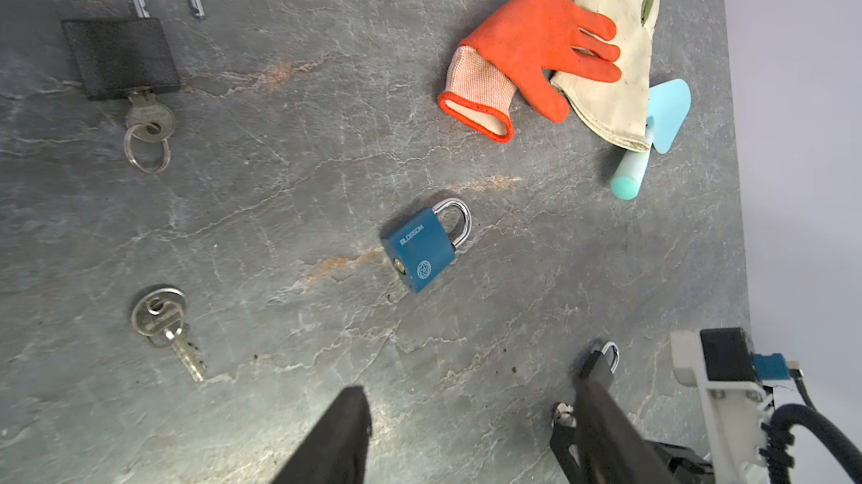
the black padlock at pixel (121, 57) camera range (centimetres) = 16.0
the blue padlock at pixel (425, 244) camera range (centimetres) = 23.8
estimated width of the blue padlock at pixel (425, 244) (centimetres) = 3.8
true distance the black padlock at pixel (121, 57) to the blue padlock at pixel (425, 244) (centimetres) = 16.2
